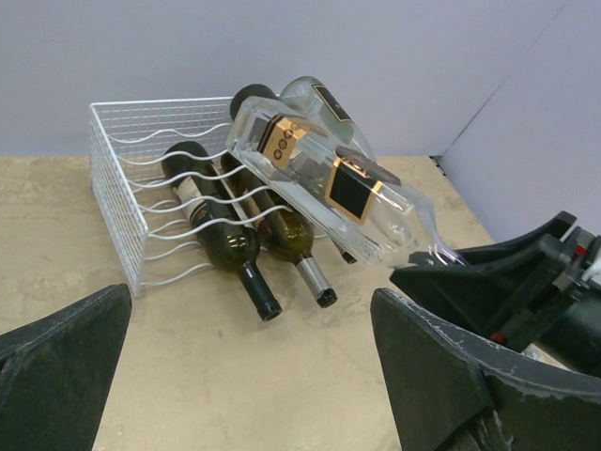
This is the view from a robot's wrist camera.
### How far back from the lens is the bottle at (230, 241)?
0.533 meters from the camera.

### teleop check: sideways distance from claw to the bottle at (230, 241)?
Maybe 0.045 meters left.

